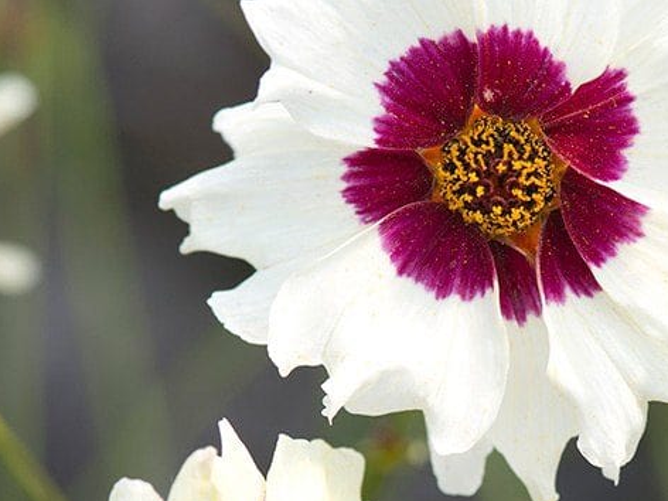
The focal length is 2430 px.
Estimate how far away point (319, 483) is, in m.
0.154
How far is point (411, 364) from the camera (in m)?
0.154
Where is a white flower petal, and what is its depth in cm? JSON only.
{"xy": [392, 343], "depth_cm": 15.5}
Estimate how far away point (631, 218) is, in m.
0.158
